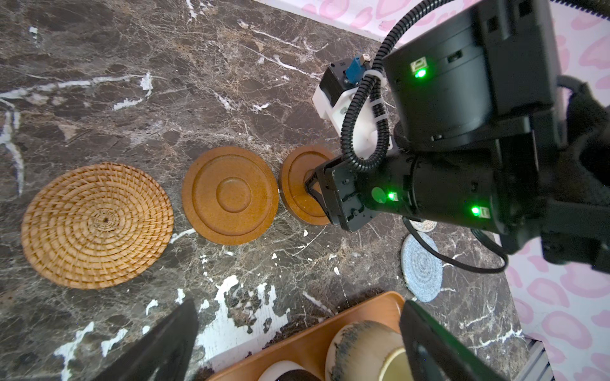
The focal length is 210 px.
The camera depth at the grey-blue knitted coaster @ <421, 266> is 14.6 in.
The camera sees point <451, 343> at a depth of 2.7 in.
The rattan coaster @ <97, 225> lies at roughly 7.6 in from the camera.
Looking at point <526, 329> and point <181, 203>, what sits nearer the lens is point <181, 203>.
Point <274, 173> appears at a camera distance of 11.4 in.
Between point <149, 329> and point <482, 118>, the one that lies farther from the camera is point <149, 329>.
